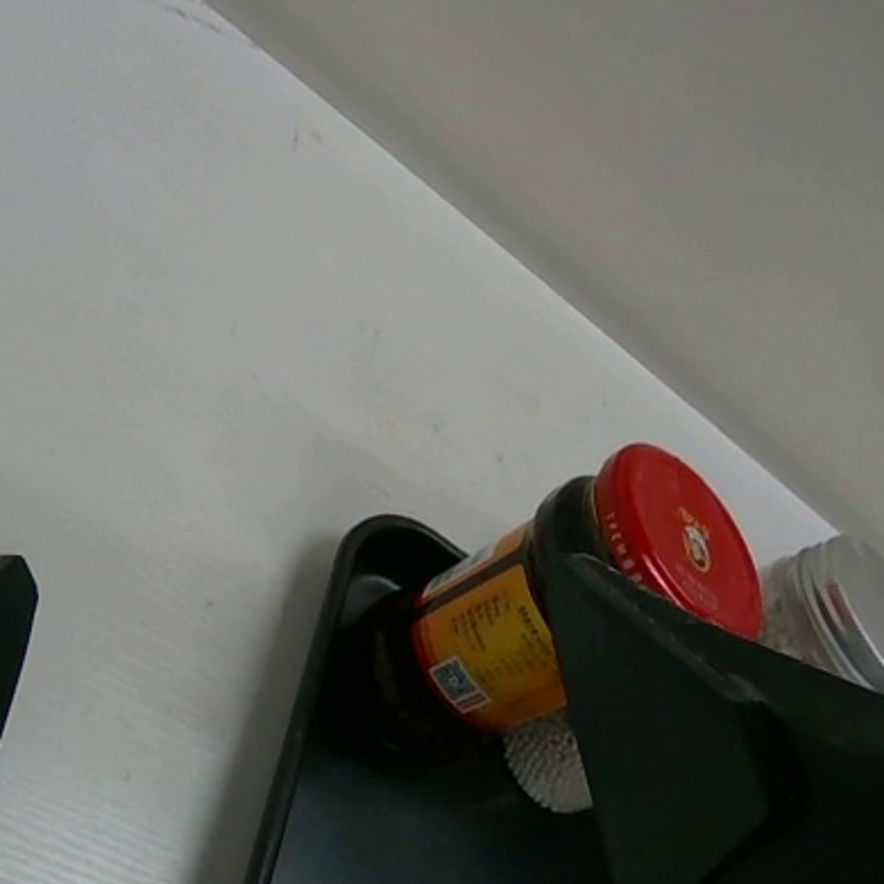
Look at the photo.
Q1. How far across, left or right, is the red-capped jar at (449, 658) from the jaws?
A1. 1.9 in right.

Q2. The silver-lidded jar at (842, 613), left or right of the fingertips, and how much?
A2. 6.5 in right.

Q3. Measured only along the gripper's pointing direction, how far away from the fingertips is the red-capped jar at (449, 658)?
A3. 2.2 in.

